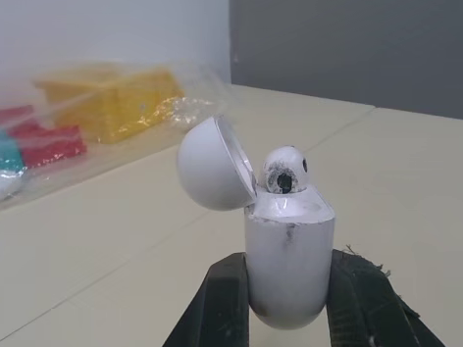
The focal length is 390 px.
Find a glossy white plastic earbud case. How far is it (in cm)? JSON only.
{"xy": [288, 218], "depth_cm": 7.5}
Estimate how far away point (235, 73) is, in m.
0.93
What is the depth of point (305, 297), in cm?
8.2
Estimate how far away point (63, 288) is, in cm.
25.7
